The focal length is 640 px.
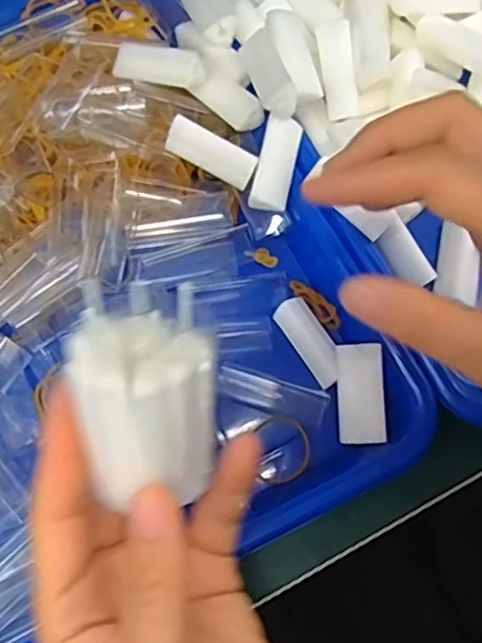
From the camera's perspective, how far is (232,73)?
314mm

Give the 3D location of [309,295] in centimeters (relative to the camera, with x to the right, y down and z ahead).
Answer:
(3.5, -1.3, 32.3)

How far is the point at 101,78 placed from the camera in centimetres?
32.6

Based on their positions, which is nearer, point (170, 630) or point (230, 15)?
point (170, 630)

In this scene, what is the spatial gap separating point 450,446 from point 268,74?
0.668 feet

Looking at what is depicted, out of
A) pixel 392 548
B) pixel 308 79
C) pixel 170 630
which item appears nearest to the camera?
pixel 170 630

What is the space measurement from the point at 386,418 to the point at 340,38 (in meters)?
0.184

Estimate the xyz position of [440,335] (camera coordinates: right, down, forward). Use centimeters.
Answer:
(6.6, 0.5, 21.1)

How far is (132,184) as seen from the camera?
1.077 ft

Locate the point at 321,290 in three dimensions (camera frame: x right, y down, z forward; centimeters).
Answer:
(4.1, -1.6, 32.4)

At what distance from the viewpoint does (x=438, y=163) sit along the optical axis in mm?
200

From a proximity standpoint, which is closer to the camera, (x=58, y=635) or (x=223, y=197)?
(x=58, y=635)

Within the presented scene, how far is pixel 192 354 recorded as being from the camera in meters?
0.190

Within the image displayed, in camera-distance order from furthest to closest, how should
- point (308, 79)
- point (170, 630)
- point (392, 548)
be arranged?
point (392, 548) → point (308, 79) → point (170, 630)

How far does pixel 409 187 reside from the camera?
205mm

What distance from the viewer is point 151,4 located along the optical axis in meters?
0.366

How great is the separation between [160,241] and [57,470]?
0.155 meters

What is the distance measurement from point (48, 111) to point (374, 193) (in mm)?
195

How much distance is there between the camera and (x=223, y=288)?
32.3 cm

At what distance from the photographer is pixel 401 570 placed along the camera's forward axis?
0.362 m

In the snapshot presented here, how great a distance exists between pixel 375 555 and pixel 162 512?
216 millimetres

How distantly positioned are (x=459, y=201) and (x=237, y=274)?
144 mm

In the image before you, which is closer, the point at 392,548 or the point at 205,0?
the point at 205,0
